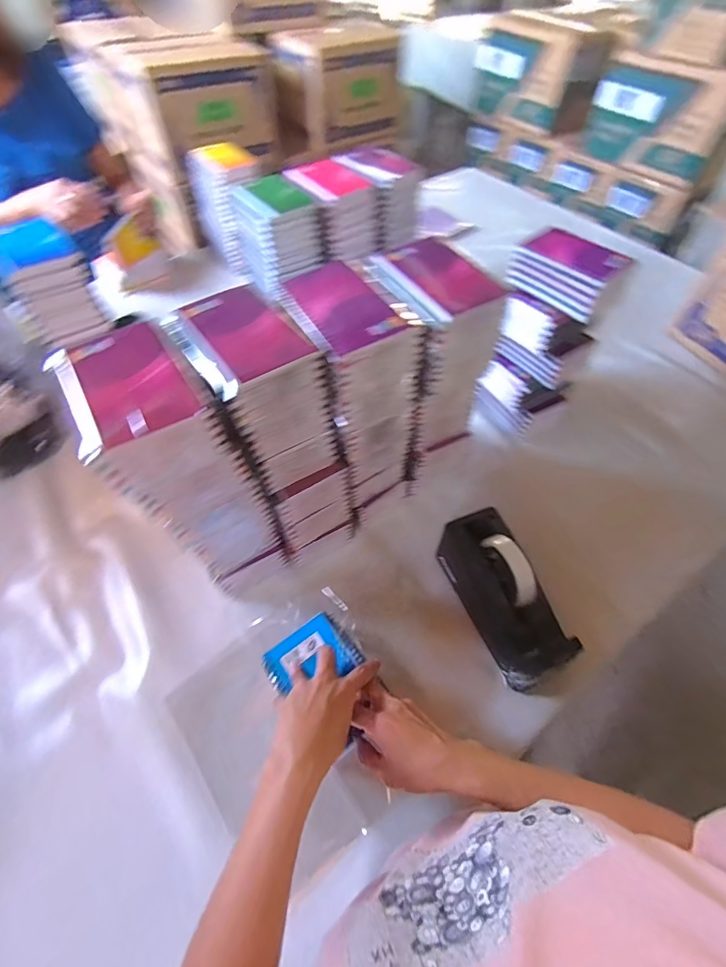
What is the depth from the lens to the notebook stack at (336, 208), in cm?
72.2
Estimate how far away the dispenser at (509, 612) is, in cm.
52.8
